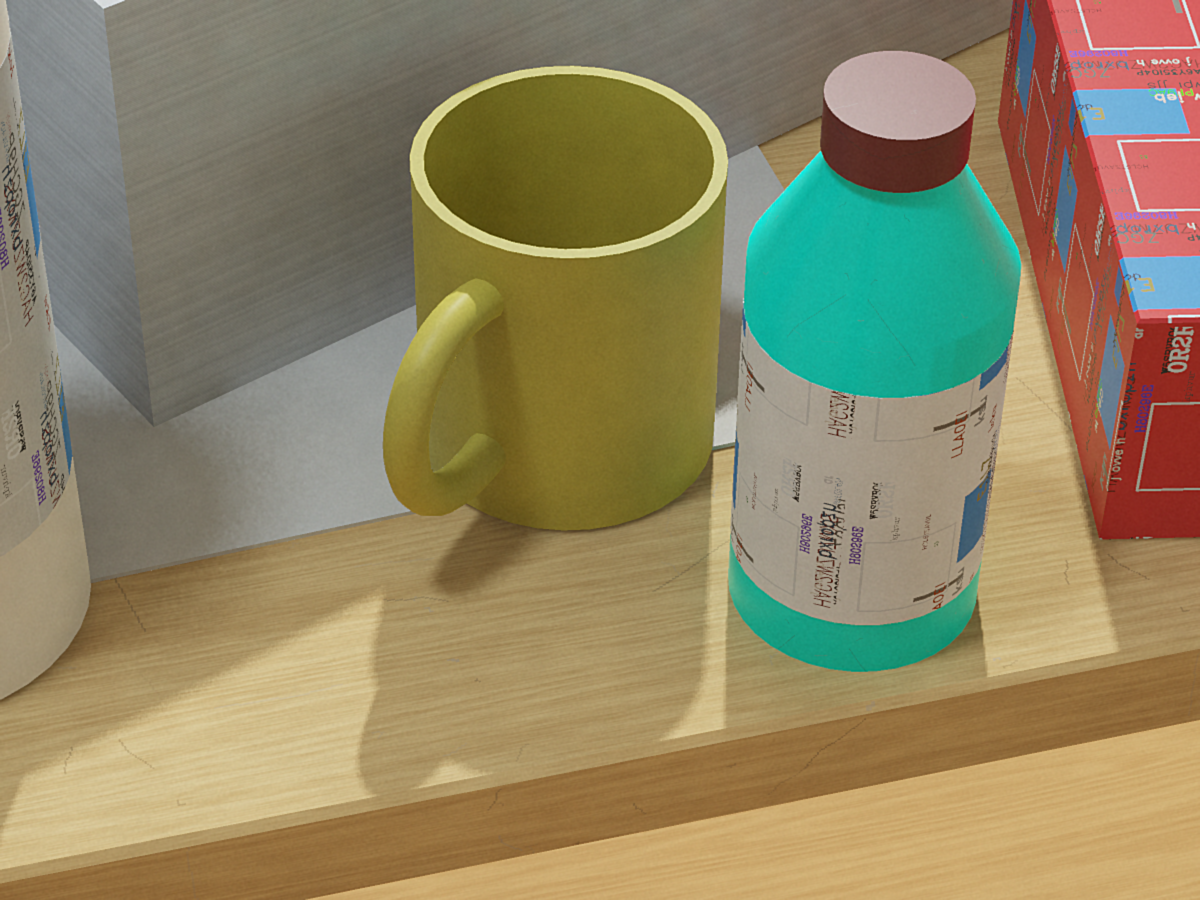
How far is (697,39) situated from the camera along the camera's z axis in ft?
2.49

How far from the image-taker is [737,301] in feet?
2.46

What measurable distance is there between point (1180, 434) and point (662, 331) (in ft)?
0.39

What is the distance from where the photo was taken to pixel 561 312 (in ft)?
2.11

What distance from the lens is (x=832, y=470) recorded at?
0.62 meters

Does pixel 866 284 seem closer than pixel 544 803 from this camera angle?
Yes

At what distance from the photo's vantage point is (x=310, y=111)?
68.7 cm

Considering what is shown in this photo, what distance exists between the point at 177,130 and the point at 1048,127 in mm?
219

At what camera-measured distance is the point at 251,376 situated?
72.5 centimetres

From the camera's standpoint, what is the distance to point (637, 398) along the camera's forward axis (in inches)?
26.22

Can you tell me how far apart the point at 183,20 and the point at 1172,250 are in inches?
8.84

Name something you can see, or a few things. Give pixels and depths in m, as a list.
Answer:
- bottle [872,378]: 0.600 m

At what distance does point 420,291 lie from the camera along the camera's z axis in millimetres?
671

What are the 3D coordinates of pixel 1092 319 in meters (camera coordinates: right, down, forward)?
(0.115, -0.030, 0.691)

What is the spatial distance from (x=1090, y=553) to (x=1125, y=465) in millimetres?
25

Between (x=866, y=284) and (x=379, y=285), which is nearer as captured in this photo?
(x=866, y=284)

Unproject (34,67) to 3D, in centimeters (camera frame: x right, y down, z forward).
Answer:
(-12.9, -8.7, 67.9)

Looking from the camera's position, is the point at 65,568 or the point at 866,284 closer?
the point at 866,284
